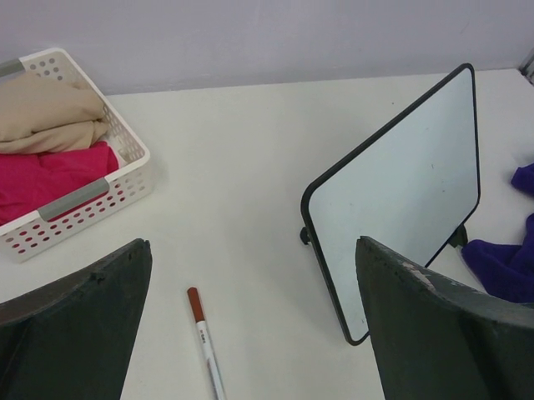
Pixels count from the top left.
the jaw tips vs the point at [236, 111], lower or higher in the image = lower
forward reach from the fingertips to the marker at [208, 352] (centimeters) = 4.2
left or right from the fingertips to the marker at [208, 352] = left
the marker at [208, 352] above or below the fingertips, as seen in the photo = below
